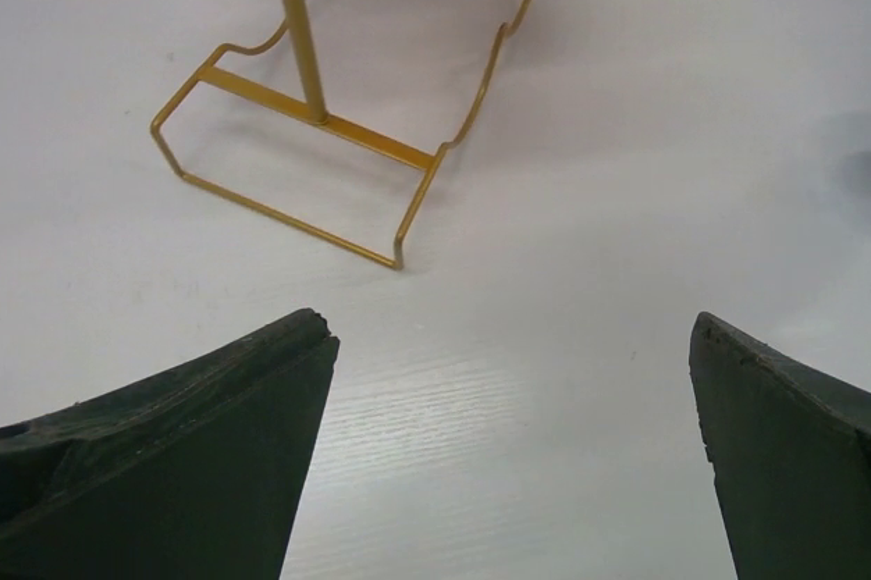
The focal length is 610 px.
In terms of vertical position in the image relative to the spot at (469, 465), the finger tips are further up.
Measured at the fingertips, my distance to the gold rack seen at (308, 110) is 25 cm.
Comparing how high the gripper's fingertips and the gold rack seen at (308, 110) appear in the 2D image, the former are lower.
